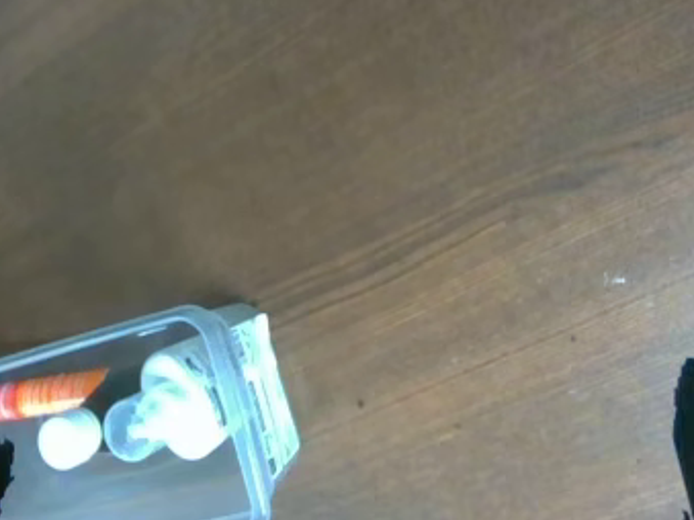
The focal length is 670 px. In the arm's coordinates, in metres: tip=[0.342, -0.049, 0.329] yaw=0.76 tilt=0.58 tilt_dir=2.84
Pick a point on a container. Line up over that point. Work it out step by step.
Container: pixel (160, 498)
Where the gripper would land: (469, 260)
Error right in the picture ≈ -0.219 m
Error up in the picture ≈ -0.178 m
Picture right, in the arm's axes = (cos(yaw), sin(yaw)) = (cos(0.76), sin(0.76)) = (0.725, 0.689)
Picture up, in the arm's axes = (-sin(yaw), cos(yaw)) = (-0.689, 0.725)
Move = error right × picture right + error up × picture up = -0.219 × (0.725, 0.689) + (-0.178) × (-0.689, 0.725) = (-0.036, -0.280) m
New position = tip + move = (0.342, -0.049) + (-0.036, -0.280) = (0.306, -0.329) m
Length of the move = √((-0.036)² + (-0.280)²) = 0.282 m
Lined up already (within 0.02 m)? 0.282 ≥ 0.02, so no
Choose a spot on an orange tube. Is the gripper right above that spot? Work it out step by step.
Orange tube: pixel (44, 396)
Where the gripper would land: (469, 260)
Error right in the picture ≈ -0.294 m
Error up in the picture ≈ -0.102 m
Picture right, in the arm's axes = (cos(yaw), sin(yaw)) = (cos(0.76), sin(0.76)) = (0.725, 0.689)
Picture up, in the arm's axes = (-sin(yaw), cos(yaw)) = (-0.689, 0.725)
Move = error right × picture right + error up × picture up = -0.294 × (0.725, 0.689) + (-0.102) × (-0.689, 0.725) = (-0.143, -0.277) m
New position = tip + move = (0.342, -0.049) + (-0.143, -0.277) = (0.199, -0.326) m
Length of the move = √((-0.143)² + (-0.277)²) = 0.312 m
Lined up (within 0.02 m)? 0.312 ≥ 0.02, so no
